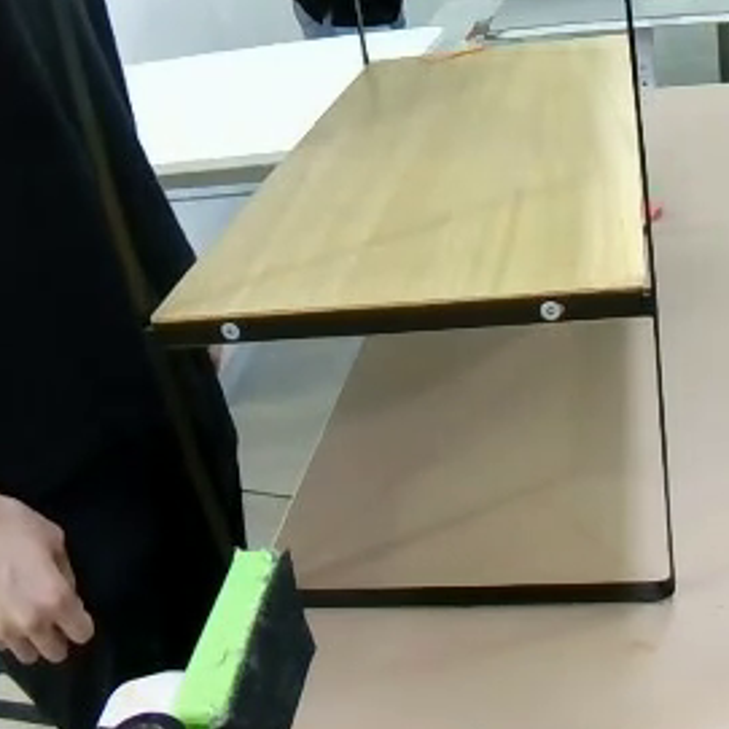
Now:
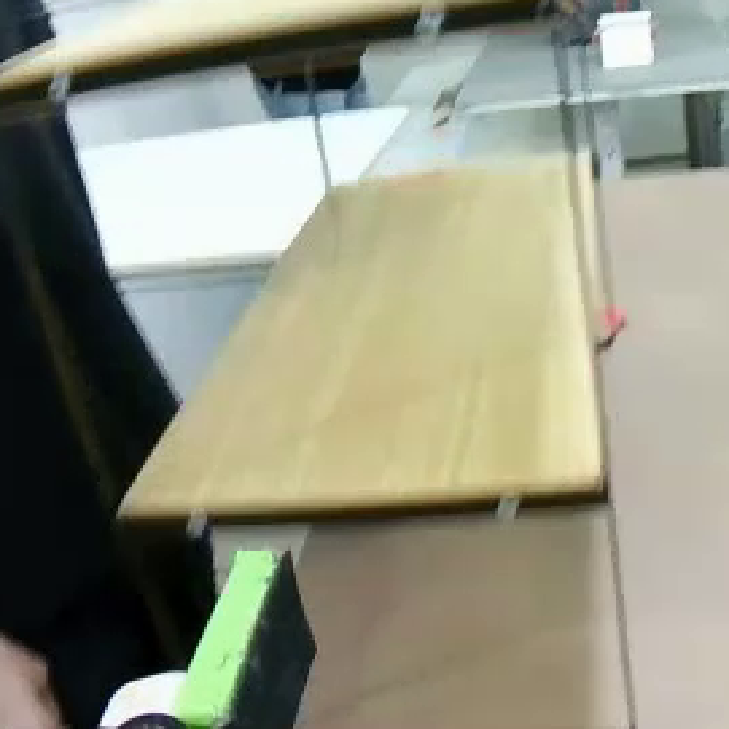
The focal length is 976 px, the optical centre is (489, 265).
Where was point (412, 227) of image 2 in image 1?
[453, 90]
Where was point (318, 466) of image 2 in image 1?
[357, 277]
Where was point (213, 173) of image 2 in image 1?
[248, 83]
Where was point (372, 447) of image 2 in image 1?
[412, 261]
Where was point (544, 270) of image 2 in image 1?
[586, 120]
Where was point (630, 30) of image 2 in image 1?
out of view
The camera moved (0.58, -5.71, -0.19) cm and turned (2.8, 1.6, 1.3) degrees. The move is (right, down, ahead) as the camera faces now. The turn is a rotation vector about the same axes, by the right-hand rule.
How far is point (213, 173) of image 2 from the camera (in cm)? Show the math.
Match in image 1: (248, 83)
Lens distortion: too large to triangulate
Estimated depth ≈ 140.9 cm
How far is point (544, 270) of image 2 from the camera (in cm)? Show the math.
Match in image 1: (586, 120)
Lens distortion: small
Corrected for the turn = (586, 120) rotated by (-2.8, -1.6, -1.3) degrees = (555, 167)
Parallax in y = 167 − 270 = -103 px
Pixels from centre = 167 − 265 = -98 px
Depth = (focal length × move down − pixels from centre × move ahead) ÷ parallax = (976 × (-5.71) − (-98) × (-0.19)) ÷ (-103) = (-5572.96 − 18.62) ÷ (-103) = -5591.58 ÷ (-103) = 54.3 cm
